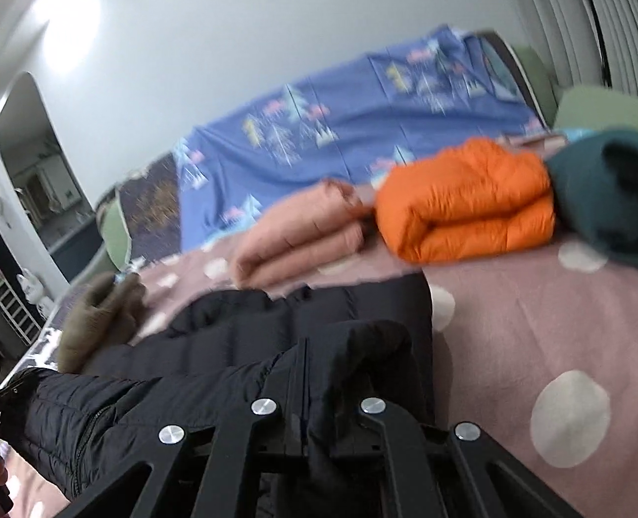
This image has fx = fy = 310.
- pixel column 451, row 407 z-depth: 19.2 cm.
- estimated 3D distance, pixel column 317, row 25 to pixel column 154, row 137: 94.4 cm.
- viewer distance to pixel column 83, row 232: 234.1 cm.
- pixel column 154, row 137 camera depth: 127.9 cm.
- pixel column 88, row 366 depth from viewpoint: 45.2 cm.
